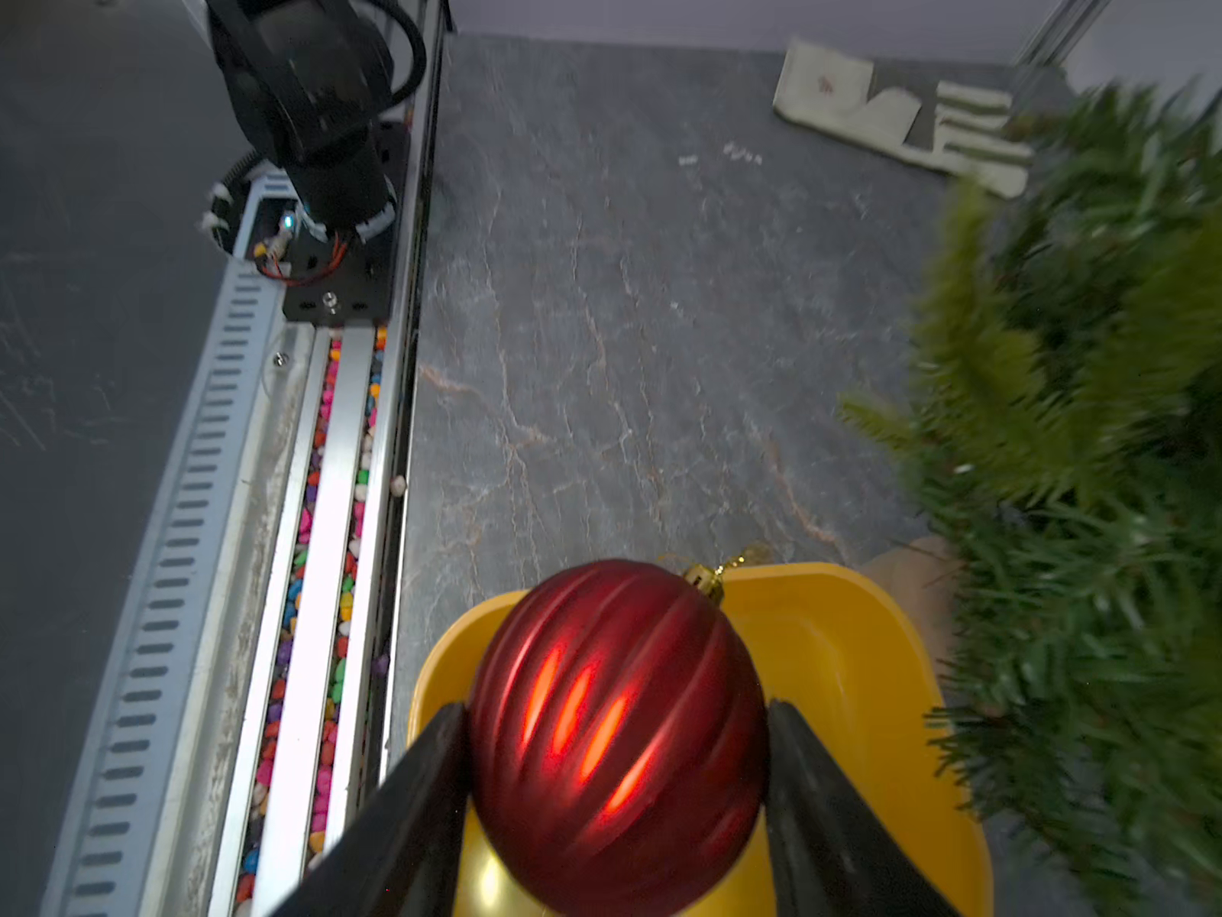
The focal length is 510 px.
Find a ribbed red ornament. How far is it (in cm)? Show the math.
Pixel: (615, 692)
Endpoints: (470, 738), (766, 738)
Size in pixels = 766 - 470 = 296 px
Actual size ≈ 4.9 cm
Depth = focal length · actual size / size in pixels = 510 · 4.9 / 296 = 8.4 cm
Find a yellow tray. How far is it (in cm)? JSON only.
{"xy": [840, 657], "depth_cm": 30.0}
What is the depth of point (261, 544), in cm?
30.5
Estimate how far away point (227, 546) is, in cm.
30.3
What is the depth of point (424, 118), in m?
0.45
